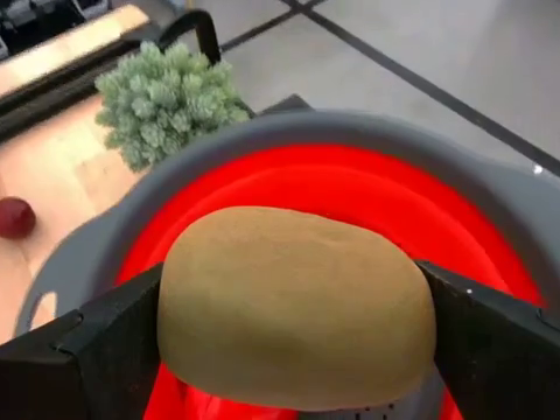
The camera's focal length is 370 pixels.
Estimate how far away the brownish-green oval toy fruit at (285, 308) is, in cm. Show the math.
Actual span ~ 6.5 cm
Opposite edges: (160, 293), (434, 327)
Apparent span = sqrt((434 - 160)**2 + (327 - 293)**2) = 276 px
Depth = focal length * actual span / apparent span = 370 * 6.5 / 276 = 8.7 cm
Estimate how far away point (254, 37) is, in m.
2.051
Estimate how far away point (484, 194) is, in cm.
16.6
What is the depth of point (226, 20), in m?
2.179
